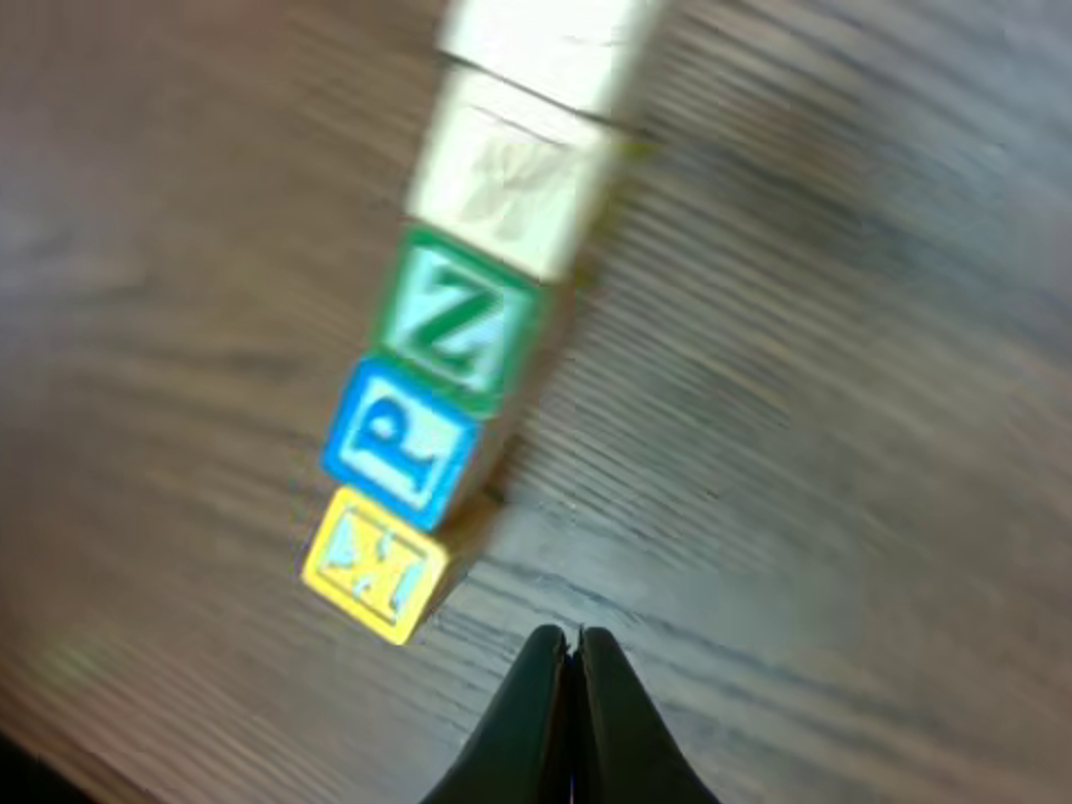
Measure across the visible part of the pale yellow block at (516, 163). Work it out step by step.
True size ≈ 2.8 cm
Edges: (480, 250), (543, 102)
Apparent size = √((543 - 480)² + (250 - 102)²) = 161 px
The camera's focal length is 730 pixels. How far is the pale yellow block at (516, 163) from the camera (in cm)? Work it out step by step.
Distance from the camera = focal length × true size / apparent size = 730 × 2.8 / 161 = 12.7 cm
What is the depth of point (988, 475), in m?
0.146
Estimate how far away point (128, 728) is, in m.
0.256
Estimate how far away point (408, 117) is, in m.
0.164
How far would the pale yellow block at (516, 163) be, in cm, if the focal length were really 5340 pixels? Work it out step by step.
Distance from the camera = focal length × true size / apparent size = 5340 × 2.8 / 161 = 92.9 cm
